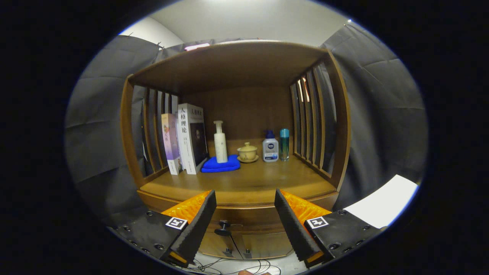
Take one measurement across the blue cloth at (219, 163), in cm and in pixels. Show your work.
True size ≈ 13.1 cm
Endpoints: (202, 165), (239, 161)
Size in pixels = √((239 − 202)² + (165 − 161)²) = 37 px
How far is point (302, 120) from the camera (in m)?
0.441
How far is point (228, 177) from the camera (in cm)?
36.5
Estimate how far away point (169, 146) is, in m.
0.356
